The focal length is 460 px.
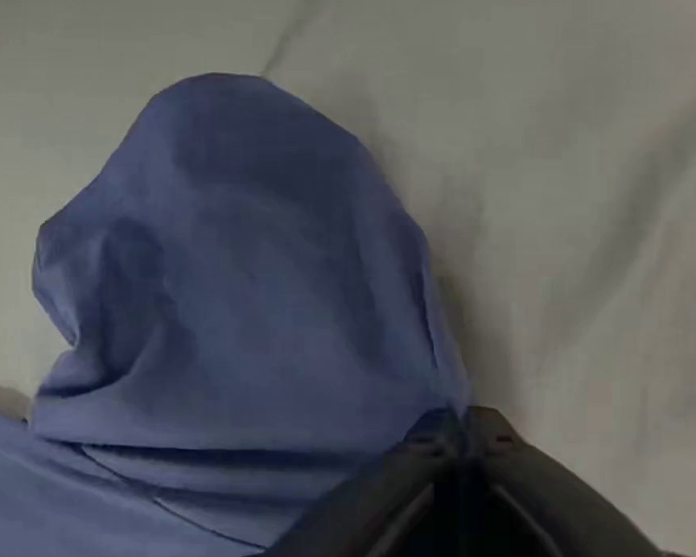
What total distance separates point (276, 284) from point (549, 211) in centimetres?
10.2

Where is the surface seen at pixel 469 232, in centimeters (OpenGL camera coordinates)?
(4.2, 1.6, -15.4)

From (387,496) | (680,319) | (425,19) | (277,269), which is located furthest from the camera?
(425,19)

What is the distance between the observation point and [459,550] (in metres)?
0.088

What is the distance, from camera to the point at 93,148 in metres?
0.218

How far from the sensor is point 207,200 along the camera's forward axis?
178 mm

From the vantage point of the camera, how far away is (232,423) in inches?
6.42

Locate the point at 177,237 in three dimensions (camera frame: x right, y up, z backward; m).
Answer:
(-0.071, 0.015, -0.183)

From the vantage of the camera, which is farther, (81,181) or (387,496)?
(81,181)

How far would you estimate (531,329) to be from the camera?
138 millimetres

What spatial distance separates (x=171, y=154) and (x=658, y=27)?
0.768ft

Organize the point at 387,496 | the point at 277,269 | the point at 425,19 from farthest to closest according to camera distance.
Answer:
the point at 425,19
the point at 277,269
the point at 387,496

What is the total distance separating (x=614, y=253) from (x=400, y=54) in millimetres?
126

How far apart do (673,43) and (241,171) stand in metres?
0.206

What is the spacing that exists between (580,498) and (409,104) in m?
0.157

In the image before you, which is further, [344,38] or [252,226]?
[344,38]

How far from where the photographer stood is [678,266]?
13.0 cm

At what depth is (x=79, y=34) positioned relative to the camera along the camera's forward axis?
0.271m

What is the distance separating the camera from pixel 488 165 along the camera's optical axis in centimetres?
16.0

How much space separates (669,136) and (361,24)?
15.2cm

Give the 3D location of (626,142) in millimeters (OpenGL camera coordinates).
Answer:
(107, 52, -149)

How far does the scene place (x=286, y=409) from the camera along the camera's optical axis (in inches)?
6.30

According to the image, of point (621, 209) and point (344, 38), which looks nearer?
point (621, 209)
